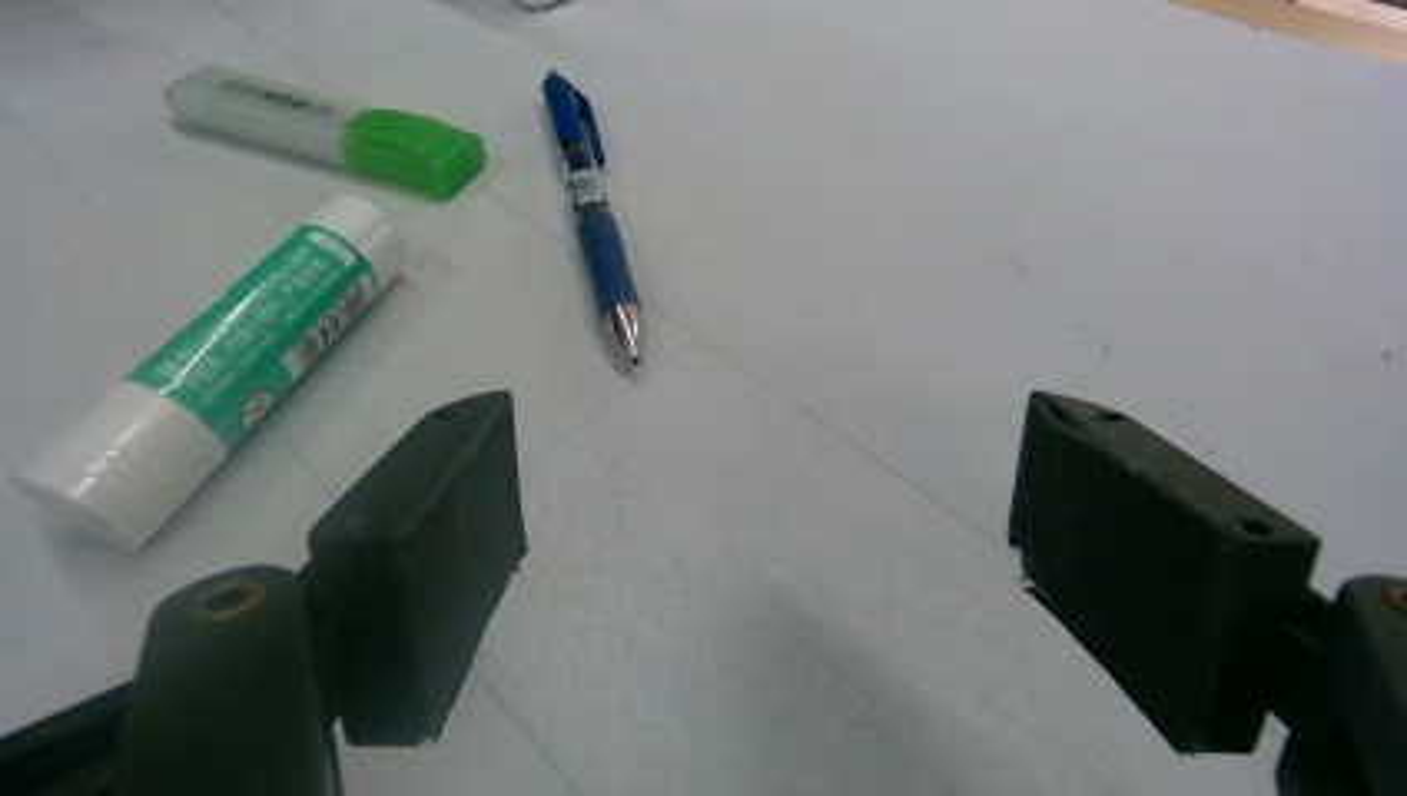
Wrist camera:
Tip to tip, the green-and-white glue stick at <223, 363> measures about 10cm.
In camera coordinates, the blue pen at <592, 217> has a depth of 21cm.
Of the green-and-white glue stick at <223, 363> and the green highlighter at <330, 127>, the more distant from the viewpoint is the green highlighter.
